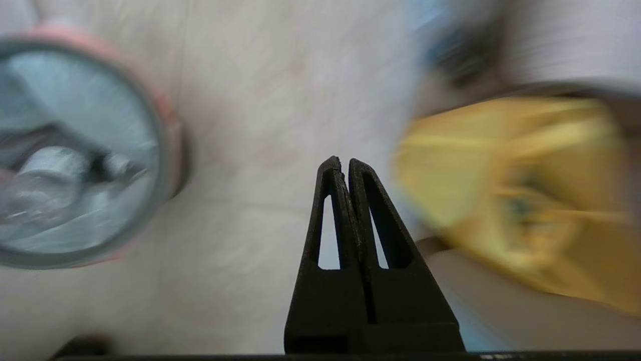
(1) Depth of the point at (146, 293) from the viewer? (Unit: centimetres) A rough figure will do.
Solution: 65 cm
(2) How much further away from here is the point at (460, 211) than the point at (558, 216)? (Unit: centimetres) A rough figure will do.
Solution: 14 cm
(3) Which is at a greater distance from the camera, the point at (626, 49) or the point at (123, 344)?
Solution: the point at (123, 344)
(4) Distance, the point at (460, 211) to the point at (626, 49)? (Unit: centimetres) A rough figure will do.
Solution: 31 cm
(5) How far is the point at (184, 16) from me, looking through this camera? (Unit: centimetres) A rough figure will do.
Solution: 62 cm
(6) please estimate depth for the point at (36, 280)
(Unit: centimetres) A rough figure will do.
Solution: 62 cm
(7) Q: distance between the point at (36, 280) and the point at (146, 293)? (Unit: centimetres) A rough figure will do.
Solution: 20 cm
